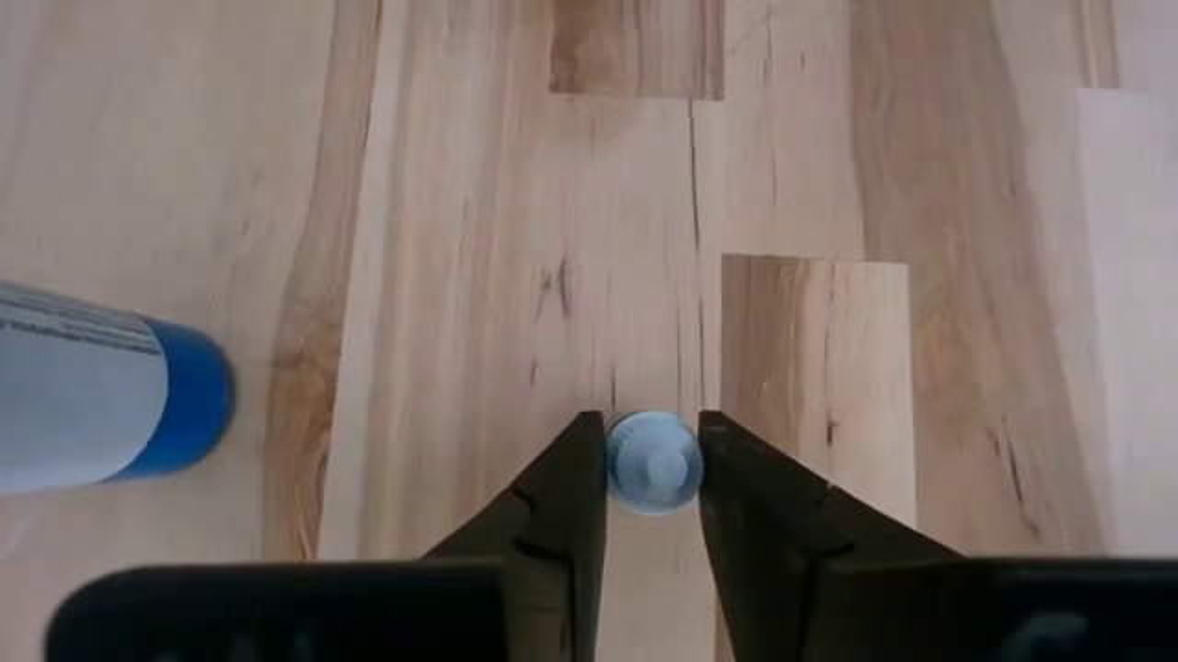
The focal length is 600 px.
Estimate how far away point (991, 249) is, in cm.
14.1
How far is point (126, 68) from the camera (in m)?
0.148
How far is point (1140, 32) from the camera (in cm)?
15.0
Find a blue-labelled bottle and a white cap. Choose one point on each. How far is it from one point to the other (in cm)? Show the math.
Blue-labelled bottle: at (116, 379), depth ≈ 10.1 cm
White cap: at (652, 449), depth ≈ 9.6 cm
Gap across the image ≈ 9.2 cm
Depth gap = 10.1 − 9.6 = 0.5 cm
Total distance = √(gap across the image² + depth gap²) = √(9.2² + 0.5²) = 9.2 cm
